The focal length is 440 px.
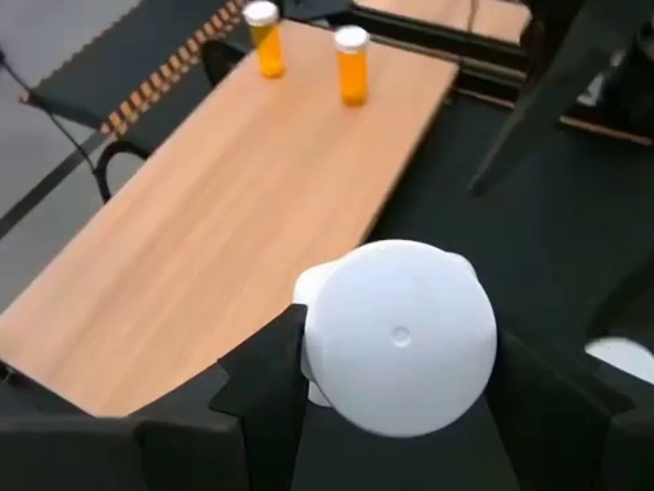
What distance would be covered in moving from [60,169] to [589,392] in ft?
6.16

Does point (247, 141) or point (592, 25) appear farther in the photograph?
point (247, 141)

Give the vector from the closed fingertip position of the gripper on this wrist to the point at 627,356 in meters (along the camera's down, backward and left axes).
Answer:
(0.042, -0.126, -0.151)

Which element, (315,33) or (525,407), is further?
(315,33)

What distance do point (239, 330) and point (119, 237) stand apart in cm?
12.2

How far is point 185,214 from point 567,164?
0.33 meters

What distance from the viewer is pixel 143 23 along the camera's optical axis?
180.0 centimetres

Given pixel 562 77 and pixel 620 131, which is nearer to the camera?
pixel 562 77

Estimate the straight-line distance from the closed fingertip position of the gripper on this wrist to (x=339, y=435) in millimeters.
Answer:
209

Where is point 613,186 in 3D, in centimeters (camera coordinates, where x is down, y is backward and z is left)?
(-5.2, -37.2, -25.1)

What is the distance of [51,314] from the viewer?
30.3 cm

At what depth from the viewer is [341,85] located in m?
0.38

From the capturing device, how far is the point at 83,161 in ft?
5.42

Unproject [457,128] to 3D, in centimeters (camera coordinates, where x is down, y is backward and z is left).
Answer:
(-11.3, -42.2, -12.6)

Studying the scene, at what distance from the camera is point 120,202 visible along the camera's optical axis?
0.35 meters

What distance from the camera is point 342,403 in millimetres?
86

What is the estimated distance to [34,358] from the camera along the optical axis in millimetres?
287

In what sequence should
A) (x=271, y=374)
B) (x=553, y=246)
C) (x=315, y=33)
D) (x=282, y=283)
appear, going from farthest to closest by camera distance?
(x=315, y=33) → (x=553, y=246) → (x=282, y=283) → (x=271, y=374)

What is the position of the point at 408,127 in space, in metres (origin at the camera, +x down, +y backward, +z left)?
(-0.099, -0.367, -0.068)

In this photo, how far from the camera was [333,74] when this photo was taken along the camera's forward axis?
41.1 cm

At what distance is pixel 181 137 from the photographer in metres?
0.38

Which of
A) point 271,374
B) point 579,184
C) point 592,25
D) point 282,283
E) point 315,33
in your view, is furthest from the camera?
point 315,33

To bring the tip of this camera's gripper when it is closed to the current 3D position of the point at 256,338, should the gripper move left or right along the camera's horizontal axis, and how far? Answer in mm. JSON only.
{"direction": "left", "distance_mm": 29}

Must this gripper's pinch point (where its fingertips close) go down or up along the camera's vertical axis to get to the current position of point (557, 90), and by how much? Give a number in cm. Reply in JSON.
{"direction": "up", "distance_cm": 6.4}

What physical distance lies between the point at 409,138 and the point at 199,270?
19.5 centimetres

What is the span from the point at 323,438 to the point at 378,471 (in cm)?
4.0

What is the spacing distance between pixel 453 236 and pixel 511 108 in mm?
167
